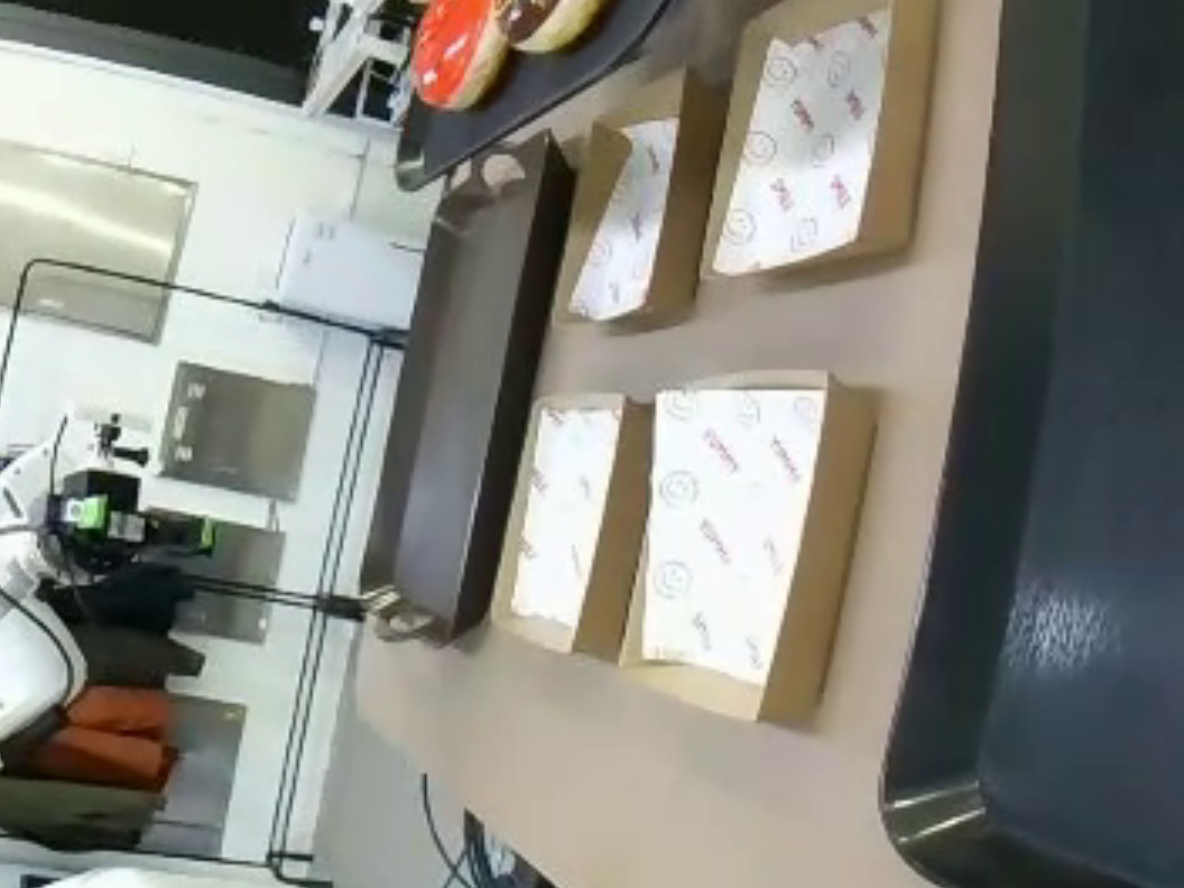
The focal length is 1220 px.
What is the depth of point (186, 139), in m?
4.001
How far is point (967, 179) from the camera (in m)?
0.437
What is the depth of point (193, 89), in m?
3.985
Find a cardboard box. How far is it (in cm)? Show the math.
Location: (610, 553)
Endpoints: (552, 650), (603, 396)
Span in pixels = √((603 - 552)² + (650 - 396)²) = 259 px
Physical span ≈ 14.9 cm
Distance from the camera = focal length · physical span / span in pixels = 1220 · 14.9 / 259 = 70.2 cm
